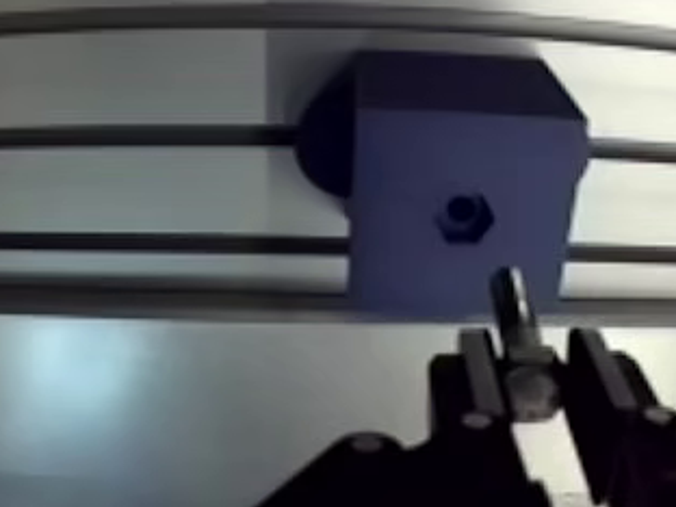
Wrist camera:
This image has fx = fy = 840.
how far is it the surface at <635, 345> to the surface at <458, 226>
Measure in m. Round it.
0.14
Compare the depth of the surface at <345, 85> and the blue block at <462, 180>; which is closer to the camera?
blue block at <462, 180>
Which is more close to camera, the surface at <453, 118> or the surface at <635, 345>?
surface at <453, 118>
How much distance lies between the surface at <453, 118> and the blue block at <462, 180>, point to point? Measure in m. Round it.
0.02
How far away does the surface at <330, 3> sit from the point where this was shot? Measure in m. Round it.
0.31
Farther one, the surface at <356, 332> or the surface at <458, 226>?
surface at <356, 332>
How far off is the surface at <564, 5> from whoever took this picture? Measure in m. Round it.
0.30
